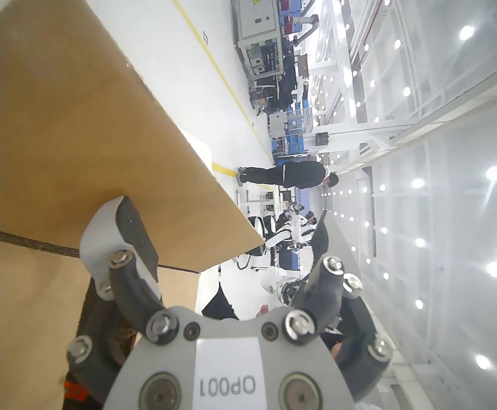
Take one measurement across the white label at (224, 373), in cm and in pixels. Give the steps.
Real size ≈ 2.1 cm
Edges: (194, 373), (263, 373)
Apparent size = 263 - 194 = 69 px
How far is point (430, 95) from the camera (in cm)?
397.7
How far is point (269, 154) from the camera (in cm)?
709.1
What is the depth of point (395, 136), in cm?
526.1
